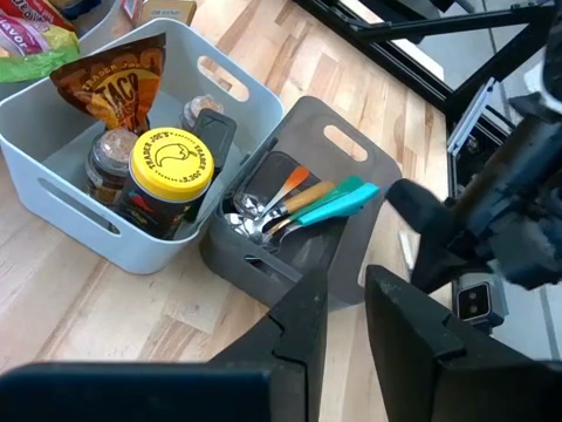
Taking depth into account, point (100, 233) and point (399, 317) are 24.2 cm apart.
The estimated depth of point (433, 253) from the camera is 35.2 cm.
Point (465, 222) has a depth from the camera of 33.1 cm.
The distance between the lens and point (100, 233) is 26.7 cm.
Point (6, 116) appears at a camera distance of 24.1 cm.
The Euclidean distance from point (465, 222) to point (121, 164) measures 28.7 cm.
